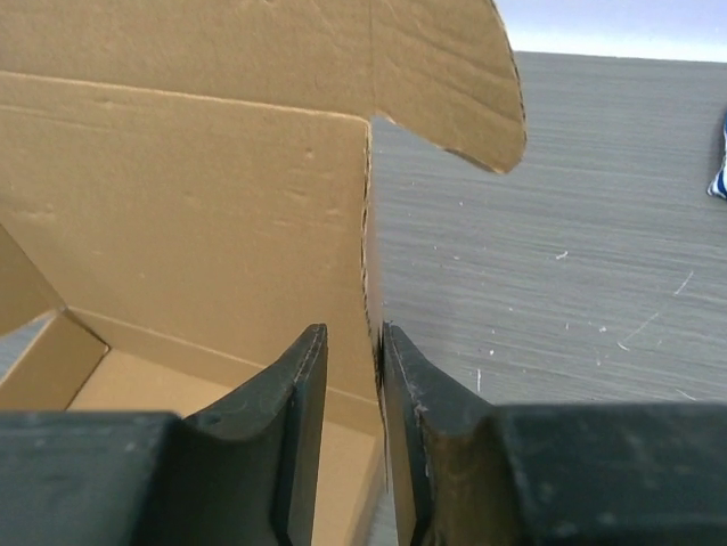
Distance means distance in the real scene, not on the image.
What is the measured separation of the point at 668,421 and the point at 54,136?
0.23 meters

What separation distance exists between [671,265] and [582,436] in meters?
0.41

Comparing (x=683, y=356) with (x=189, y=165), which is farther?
(x=683, y=356)

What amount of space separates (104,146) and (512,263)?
0.31 m

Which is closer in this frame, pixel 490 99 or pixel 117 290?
pixel 490 99

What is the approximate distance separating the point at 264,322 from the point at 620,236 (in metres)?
0.32

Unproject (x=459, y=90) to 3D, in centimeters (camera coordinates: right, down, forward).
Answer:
(2.2, -4.3, 10.5)

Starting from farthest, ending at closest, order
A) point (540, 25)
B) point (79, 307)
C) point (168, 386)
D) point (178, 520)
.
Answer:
point (540, 25), point (168, 386), point (79, 307), point (178, 520)

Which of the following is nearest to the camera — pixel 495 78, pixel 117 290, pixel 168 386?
pixel 495 78

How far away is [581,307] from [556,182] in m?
0.14

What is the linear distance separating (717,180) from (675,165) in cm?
3.7

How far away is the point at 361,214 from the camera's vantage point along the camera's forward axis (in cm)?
15.2

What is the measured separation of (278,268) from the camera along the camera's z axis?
0.20 m

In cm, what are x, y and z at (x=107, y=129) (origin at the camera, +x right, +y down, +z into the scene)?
(-10.0, -5.6, 17.3)

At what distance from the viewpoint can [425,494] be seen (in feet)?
0.21

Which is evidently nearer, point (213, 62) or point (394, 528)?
point (213, 62)

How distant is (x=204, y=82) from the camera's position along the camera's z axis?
140 millimetres

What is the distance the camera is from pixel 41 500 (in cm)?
3.0

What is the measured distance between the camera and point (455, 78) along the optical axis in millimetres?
103

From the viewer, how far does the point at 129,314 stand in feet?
0.98

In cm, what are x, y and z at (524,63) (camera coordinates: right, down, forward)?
(19.5, -25.4, 54.2)

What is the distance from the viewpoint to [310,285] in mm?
195

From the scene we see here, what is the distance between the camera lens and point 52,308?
0.32 metres
